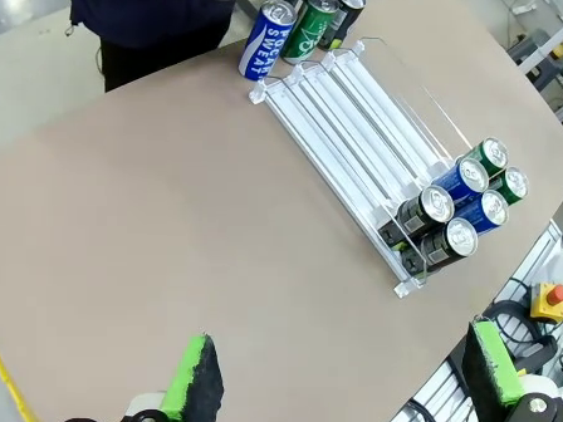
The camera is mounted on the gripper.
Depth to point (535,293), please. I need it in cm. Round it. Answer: Approximately 88 cm.
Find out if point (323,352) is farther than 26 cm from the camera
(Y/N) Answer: Y.
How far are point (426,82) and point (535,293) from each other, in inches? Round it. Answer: Approximately 20 in.
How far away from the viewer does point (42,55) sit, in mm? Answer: Approximately 1555 mm.
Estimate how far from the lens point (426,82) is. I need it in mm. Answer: Approximately 831 mm.
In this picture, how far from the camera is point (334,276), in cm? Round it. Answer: Approximately 61 cm.
